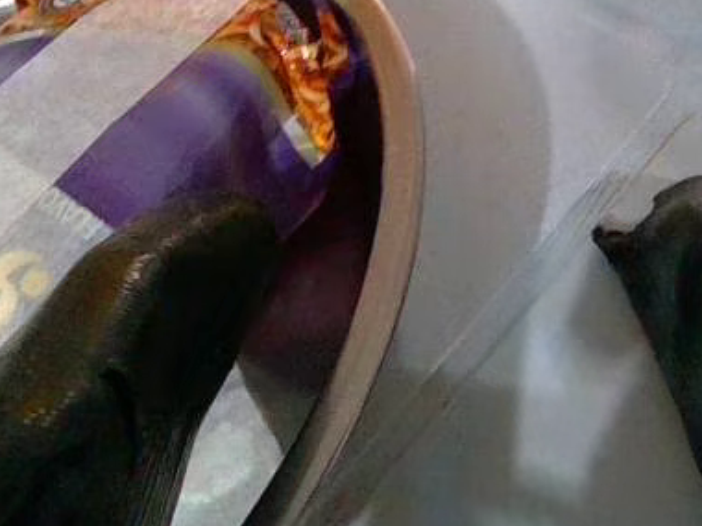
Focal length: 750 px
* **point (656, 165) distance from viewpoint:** 0.109 metres
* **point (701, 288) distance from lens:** 0.080 metres
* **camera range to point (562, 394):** 0.098 metres
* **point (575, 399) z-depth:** 0.097 metres
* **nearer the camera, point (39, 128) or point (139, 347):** point (139, 347)
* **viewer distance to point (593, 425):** 0.095 metres
